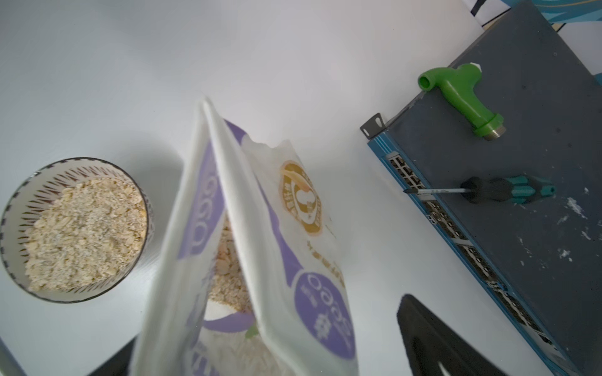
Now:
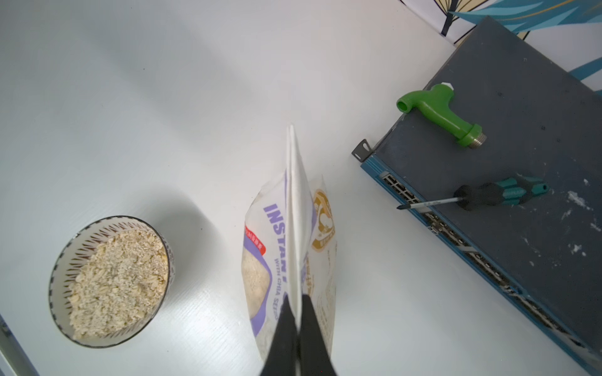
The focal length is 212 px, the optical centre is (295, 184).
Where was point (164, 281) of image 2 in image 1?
[141, 238]
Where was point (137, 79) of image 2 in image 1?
[121, 0]
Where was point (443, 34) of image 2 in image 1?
[472, 13]
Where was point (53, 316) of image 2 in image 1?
[4, 263]
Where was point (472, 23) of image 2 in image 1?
[507, 5]
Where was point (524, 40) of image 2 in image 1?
[557, 33]
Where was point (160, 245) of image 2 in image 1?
[138, 199]
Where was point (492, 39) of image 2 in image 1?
[526, 25]
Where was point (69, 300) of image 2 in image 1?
[25, 247]
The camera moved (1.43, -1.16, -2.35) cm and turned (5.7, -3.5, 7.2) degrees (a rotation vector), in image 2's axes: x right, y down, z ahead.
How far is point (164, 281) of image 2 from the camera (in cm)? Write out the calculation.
In image 1: (141, 238)
Lens distortion: small, but non-square pixels can throw off triangulation
Depth ≈ 24.1 cm
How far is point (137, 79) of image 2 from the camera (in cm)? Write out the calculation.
In image 1: (121, 0)
Lens distortion: small, but non-square pixels can throw off triangulation
Depth ≈ 32.0 cm
